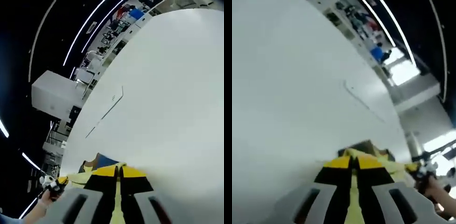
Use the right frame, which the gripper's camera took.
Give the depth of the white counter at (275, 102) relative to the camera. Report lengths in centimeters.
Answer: Maybe 11.6 cm.
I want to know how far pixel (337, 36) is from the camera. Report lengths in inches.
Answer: Pixel (337, 36) sits about 19.4 in away.
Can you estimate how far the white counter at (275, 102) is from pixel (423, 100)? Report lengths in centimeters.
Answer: It comes to 492.1 cm.
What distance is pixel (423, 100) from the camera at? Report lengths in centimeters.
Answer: Maybe 367.6 cm.
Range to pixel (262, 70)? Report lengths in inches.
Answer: I'd estimate 4.3 in.
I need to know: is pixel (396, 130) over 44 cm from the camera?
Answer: yes
